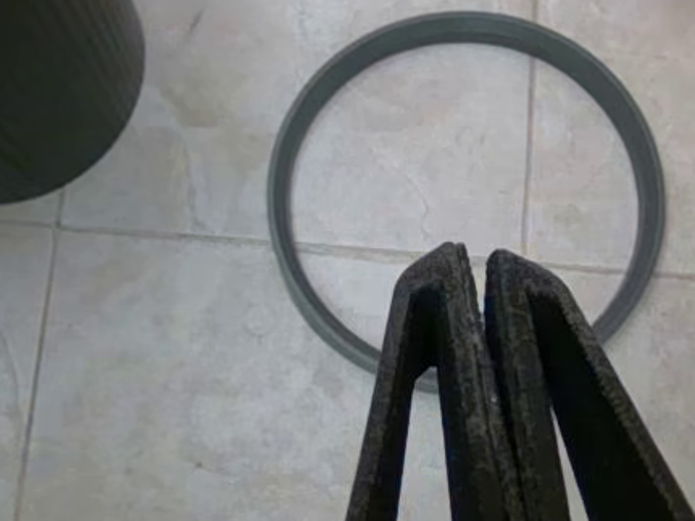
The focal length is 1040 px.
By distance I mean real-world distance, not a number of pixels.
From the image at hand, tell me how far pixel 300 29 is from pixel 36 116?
204 millimetres

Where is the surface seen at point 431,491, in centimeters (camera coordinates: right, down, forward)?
(5.3, 14.5, 63.6)

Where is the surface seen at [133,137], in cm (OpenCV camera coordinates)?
(-14.2, -8.1, 69.9)

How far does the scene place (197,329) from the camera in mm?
668

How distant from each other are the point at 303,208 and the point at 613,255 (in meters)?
0.205

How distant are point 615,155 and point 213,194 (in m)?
0.267

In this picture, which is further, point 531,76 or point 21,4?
point 531,76

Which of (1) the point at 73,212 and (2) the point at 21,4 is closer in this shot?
(2) the point at 21,4

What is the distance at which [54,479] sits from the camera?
2.131 feet

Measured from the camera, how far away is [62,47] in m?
0.550

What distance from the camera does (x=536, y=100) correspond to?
692 mm

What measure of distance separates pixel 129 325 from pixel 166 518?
4.96 inches

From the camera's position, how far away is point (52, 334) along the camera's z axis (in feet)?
2.201

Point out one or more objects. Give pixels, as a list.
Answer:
- hoop (466, 23)

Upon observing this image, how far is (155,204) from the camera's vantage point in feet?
2.259

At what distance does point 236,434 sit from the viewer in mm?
651

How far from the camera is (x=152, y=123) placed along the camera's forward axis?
27.58 inches
